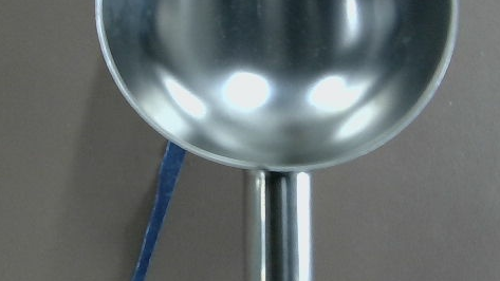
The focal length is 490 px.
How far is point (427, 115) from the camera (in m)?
0.249
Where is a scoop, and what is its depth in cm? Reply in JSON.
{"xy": [277, 10], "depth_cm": 14.3}
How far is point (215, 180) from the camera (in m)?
0.246
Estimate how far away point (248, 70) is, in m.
0.135
